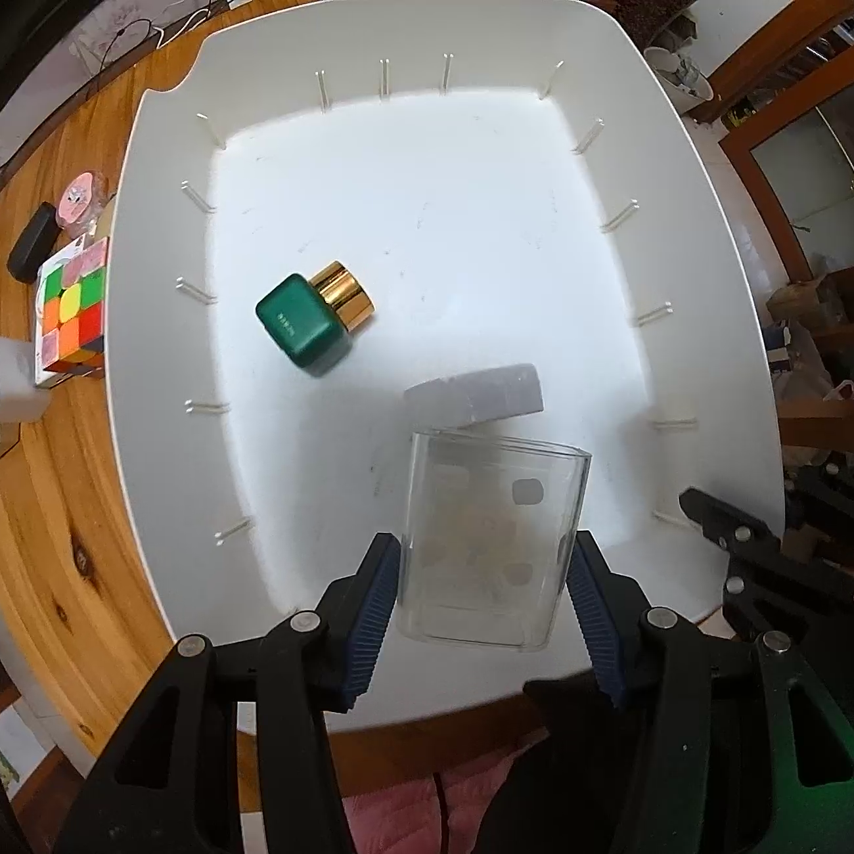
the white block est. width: 2.6 cm
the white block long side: 6.9 cm
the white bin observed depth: 14.7 cm
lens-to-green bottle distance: 14.9 cm
